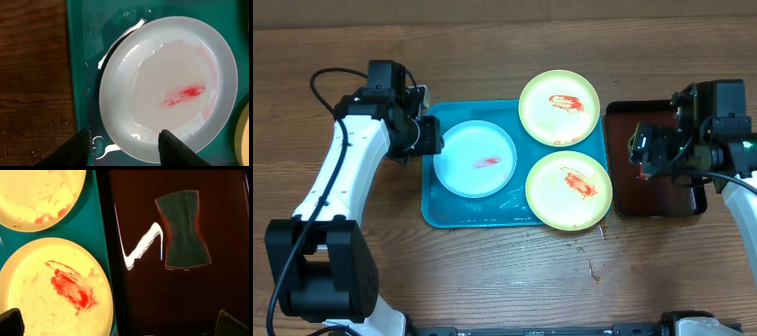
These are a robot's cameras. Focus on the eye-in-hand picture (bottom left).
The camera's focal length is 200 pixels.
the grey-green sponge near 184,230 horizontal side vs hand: Right
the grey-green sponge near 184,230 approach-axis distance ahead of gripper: 6.8 in
